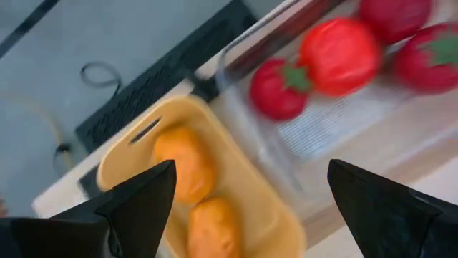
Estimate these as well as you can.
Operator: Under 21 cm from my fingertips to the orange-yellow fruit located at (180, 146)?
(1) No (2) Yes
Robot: 2
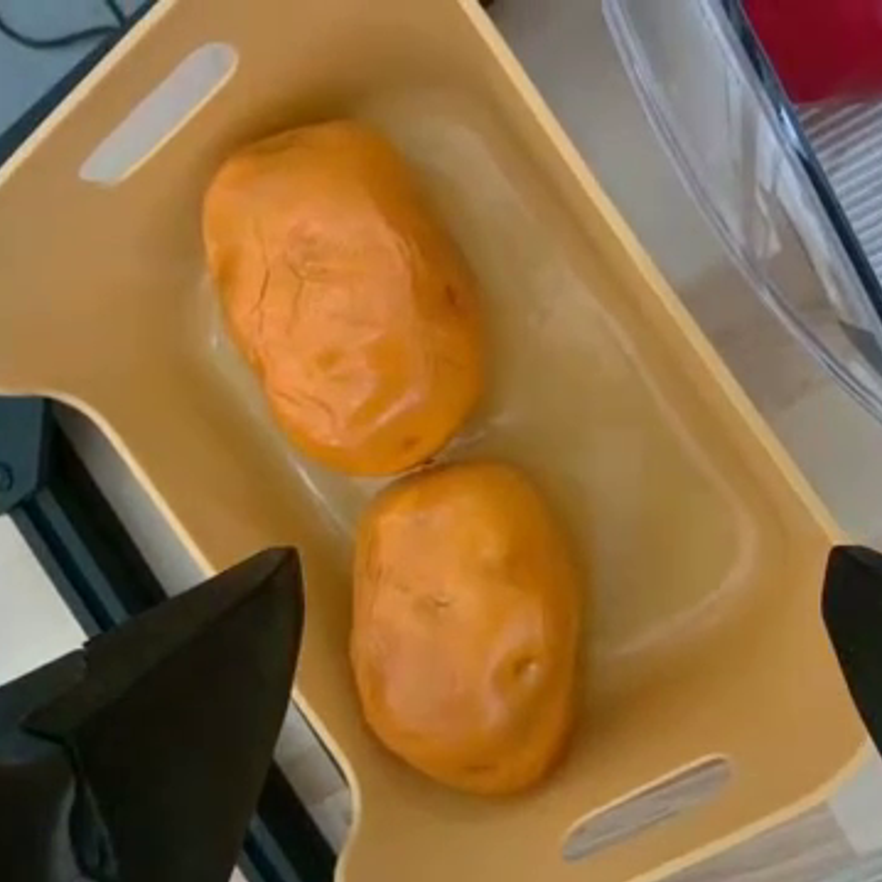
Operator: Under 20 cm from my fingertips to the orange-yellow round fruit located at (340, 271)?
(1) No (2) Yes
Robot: 2
